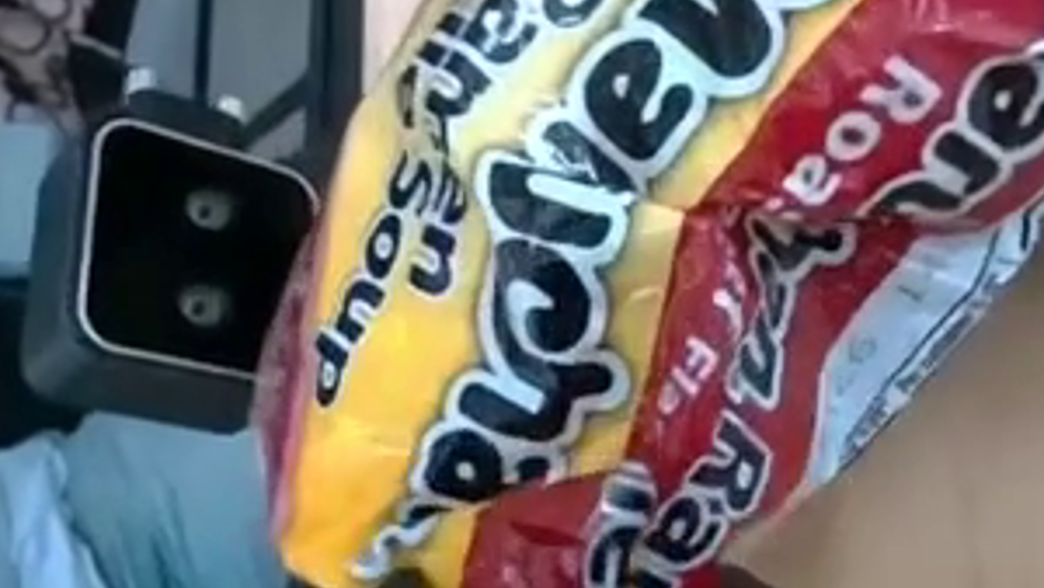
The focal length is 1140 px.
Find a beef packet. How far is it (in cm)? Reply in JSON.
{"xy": [788, 36], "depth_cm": 8.2}
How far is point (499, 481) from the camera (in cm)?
9.2
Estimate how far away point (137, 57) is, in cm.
249.9
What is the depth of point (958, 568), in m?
0.12
